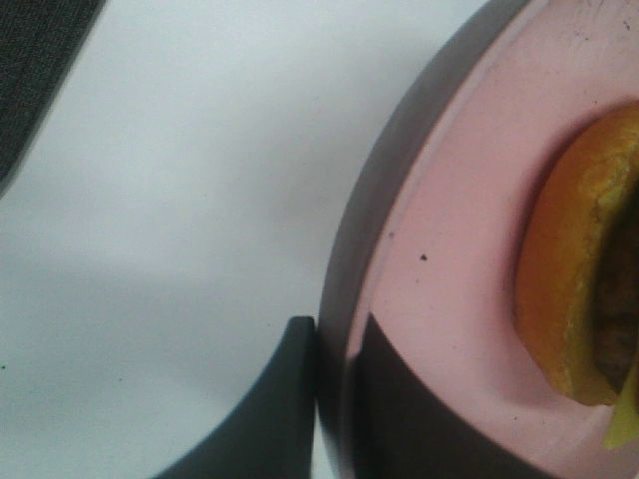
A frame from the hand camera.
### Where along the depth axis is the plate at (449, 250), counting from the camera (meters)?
Roughly 0.132 meters from the viewpoint.

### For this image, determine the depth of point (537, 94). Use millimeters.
Point (537, 94) sits about 125 millimeters away.

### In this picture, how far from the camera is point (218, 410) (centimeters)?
It's about 24.7 centimeters away.

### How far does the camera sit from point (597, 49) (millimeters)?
It's 125 millimeters away.

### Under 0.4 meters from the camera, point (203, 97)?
Yes.

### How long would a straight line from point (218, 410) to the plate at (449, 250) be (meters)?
It's about 0.166 meters.

